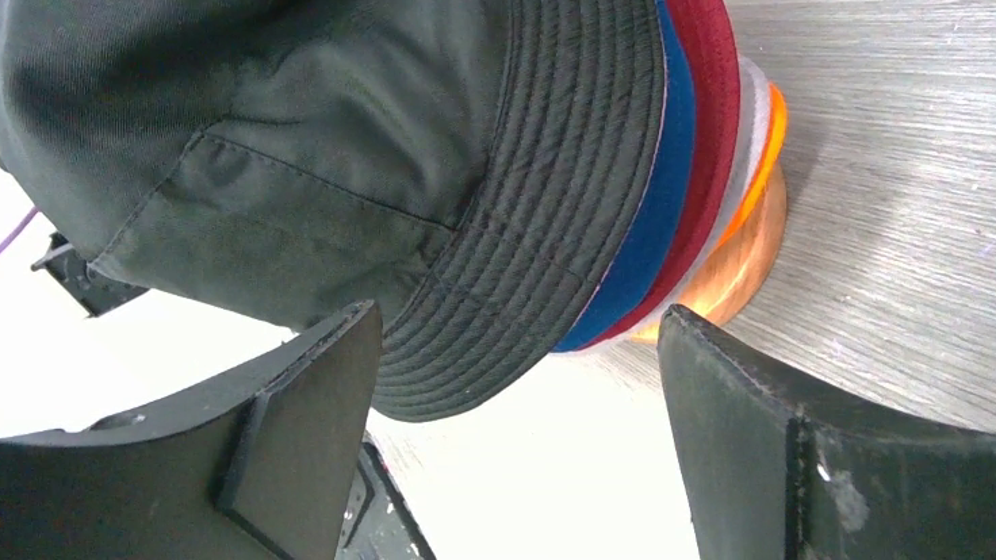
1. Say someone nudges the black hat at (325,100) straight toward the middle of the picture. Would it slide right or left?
right
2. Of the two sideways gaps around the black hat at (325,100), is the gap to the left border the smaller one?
yes
